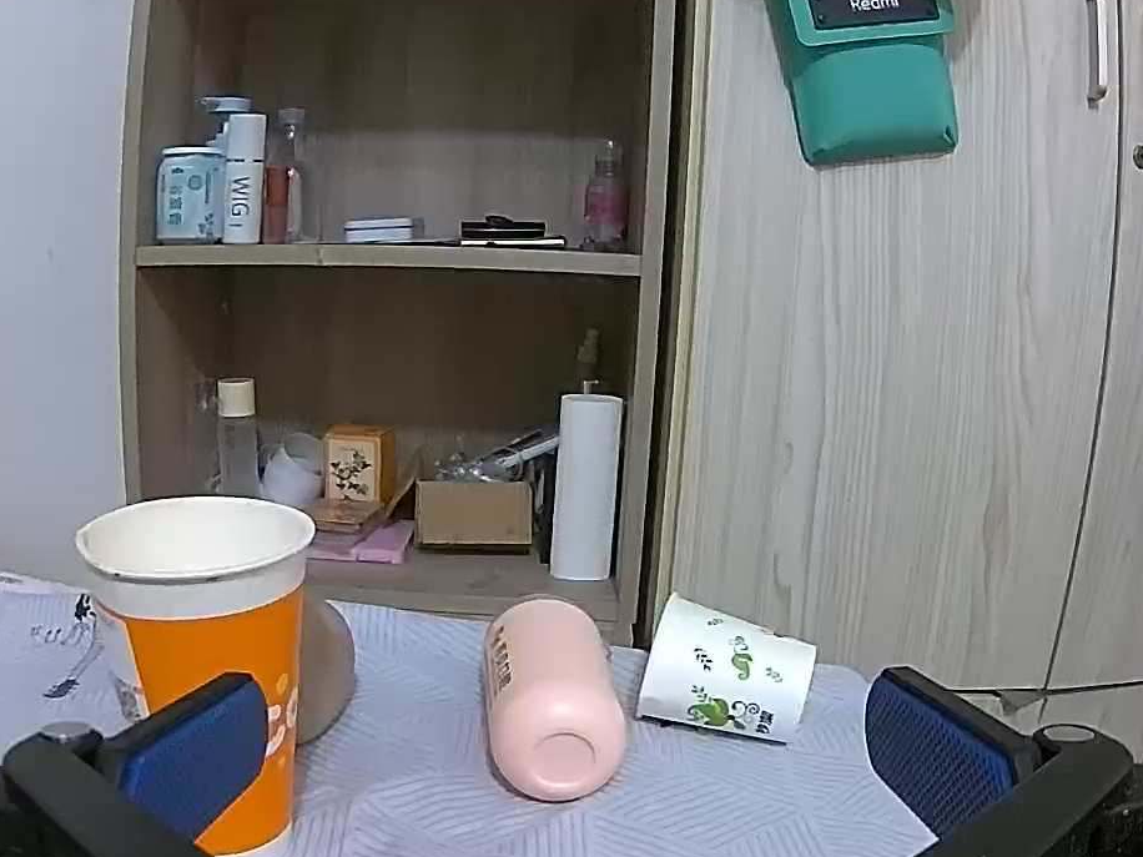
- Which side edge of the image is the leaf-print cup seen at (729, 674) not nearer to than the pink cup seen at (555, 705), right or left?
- left
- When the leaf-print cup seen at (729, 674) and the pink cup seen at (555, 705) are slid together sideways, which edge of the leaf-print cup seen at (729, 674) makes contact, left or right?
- left
